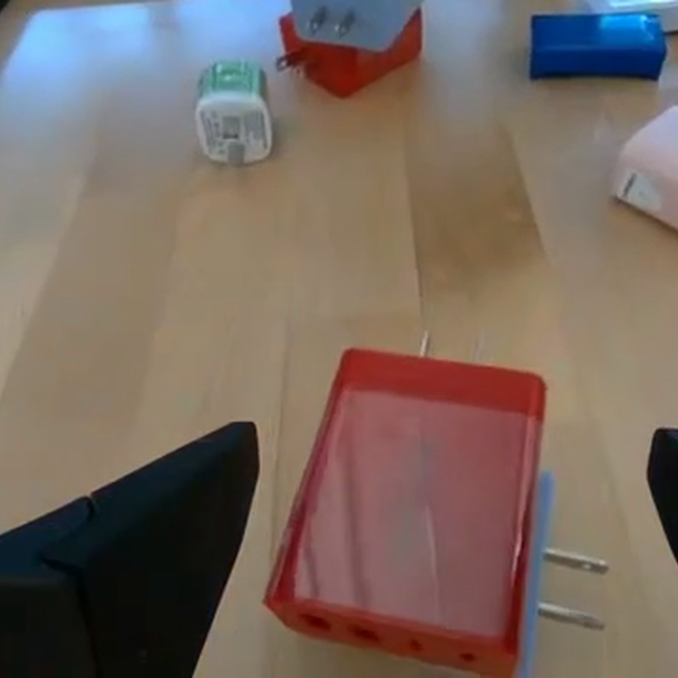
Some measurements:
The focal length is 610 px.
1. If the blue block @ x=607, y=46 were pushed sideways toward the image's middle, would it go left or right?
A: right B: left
B
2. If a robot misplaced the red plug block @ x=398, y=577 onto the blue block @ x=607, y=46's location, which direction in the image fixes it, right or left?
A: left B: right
A
